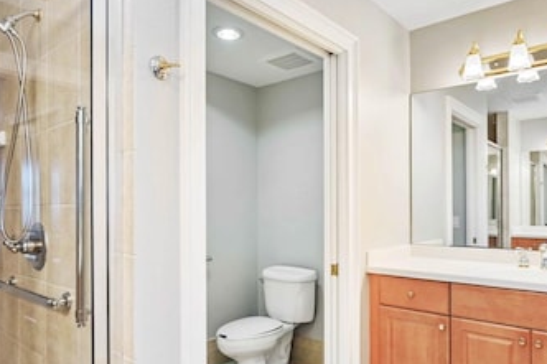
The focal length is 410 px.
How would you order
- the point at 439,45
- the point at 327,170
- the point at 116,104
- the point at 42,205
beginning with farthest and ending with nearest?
the point at 439,45 → the point at 327,170 → the point at 42,205 → the point at 116,104

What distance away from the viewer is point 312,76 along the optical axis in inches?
126

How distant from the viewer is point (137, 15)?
1.30 m

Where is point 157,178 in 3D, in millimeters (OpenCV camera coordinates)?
(-345, -4, 1299)

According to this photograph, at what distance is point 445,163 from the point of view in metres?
2.46

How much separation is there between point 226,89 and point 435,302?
7.43 ft

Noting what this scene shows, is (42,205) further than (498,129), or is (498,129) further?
(498,129)

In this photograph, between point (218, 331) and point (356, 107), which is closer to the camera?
point (356, 107)

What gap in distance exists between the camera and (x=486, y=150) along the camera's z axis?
7.75 ft

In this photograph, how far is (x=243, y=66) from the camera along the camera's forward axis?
309 cm

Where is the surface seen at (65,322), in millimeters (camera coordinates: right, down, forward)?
(-719, 498, 1486)

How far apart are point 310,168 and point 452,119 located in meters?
1.10

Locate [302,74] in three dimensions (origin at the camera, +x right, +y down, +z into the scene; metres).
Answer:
(0.25, -0.81, 3.24)

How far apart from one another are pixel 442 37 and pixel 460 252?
4.25 ft

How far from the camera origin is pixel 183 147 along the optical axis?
136 centimetres

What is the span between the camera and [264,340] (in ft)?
8.55

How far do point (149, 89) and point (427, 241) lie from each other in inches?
72.9

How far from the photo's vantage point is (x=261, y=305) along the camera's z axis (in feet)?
11.1

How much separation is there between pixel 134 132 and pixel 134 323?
0.56m

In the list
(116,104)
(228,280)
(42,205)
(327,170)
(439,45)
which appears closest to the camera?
(116,104)

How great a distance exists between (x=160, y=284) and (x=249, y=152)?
2275mm

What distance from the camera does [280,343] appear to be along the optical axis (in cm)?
287

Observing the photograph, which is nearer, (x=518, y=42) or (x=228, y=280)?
(x=518, y=42)
